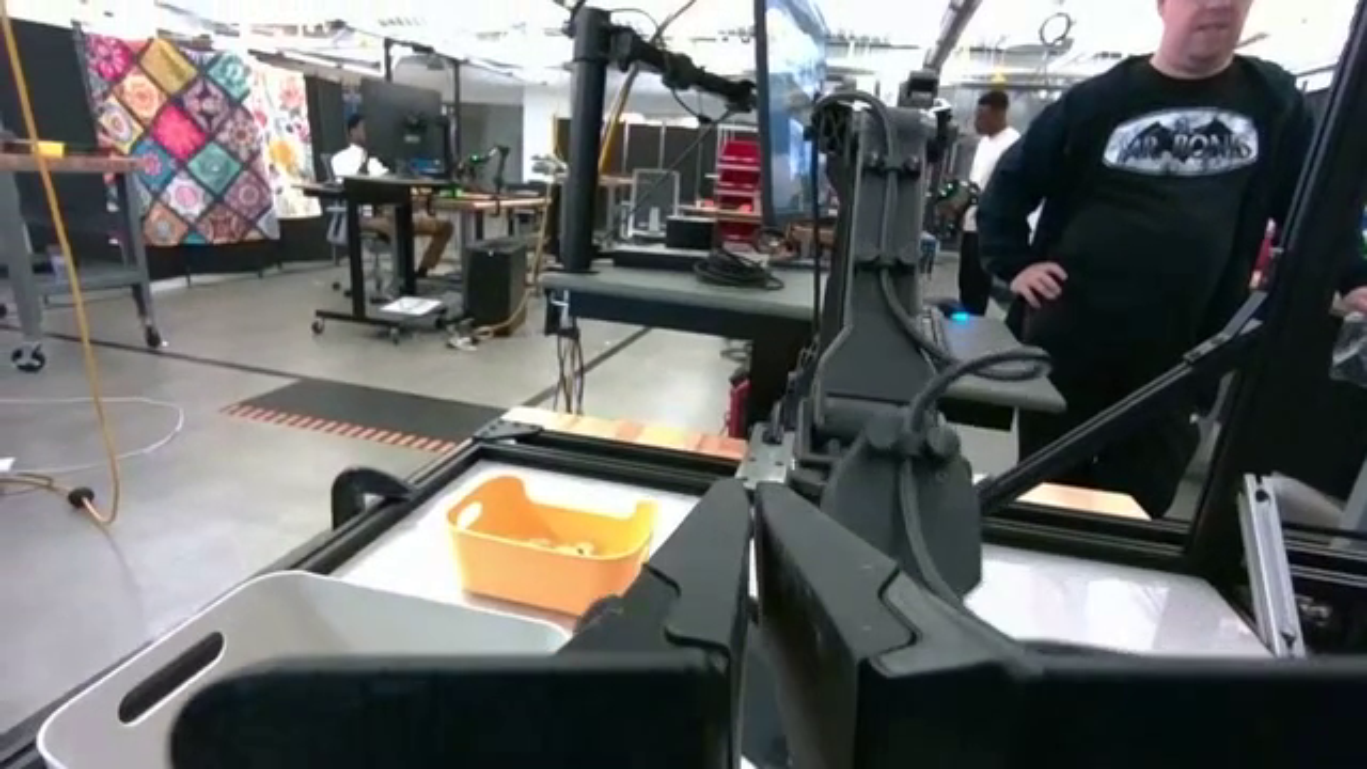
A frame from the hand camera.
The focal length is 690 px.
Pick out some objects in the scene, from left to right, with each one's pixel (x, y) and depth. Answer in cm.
white plastic bin: [124, 718]; 32.0 cm
colorful patchwork quilt: [184, 114]; 488.5 cm
colorful patchwork quilt: [276, 99]; 533.9 cm
black floor mat: [351, 411]; 308.8 cm
black computer monitor: [404, 124]; 396.8 cm
black computer tower: [492, 270]; 433.2 cm
orange plastic basket: [507, 543]; 48.9 cm
black computer monitor: [791, 35]; 103.7 cm

